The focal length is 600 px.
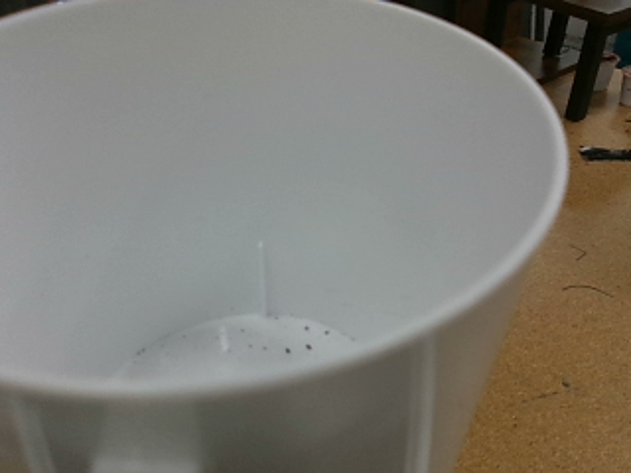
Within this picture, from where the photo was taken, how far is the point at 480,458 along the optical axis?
1.281 feet

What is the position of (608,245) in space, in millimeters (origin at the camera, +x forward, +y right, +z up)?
(571, 266, -9)

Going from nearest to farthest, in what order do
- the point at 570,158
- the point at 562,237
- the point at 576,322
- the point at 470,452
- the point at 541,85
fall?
the point at 470,452 → the point at 576,322 → the point at 562,237 → the point at 570,158 → the point at 541,85

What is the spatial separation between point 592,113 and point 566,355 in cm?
47.4

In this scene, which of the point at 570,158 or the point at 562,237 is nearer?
the point at 562,237

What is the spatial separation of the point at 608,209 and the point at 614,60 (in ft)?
1.189

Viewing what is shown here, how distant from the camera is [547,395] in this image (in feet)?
1.410

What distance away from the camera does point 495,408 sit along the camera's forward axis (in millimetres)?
422

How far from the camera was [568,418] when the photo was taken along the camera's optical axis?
0.412 meters

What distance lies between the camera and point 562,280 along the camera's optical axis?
53.3cm

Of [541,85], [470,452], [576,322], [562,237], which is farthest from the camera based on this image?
[541,85]

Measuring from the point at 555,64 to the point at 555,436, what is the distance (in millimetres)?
719

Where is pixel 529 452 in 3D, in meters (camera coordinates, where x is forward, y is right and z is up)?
(0.393, 0.132, -0.140)

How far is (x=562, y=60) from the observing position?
3.178ft

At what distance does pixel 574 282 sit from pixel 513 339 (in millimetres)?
97

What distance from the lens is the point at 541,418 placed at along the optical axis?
41.3cm

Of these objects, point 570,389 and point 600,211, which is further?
point 600,211

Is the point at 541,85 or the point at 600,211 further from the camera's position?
the point at 541,85

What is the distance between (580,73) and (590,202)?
0.728 ft

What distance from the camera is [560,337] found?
18.70 inches

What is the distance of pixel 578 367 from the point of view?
44.9 cm

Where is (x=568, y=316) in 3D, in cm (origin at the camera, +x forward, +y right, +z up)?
(49.5, 19.8, -6.5)

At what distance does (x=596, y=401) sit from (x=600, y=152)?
0.392 m
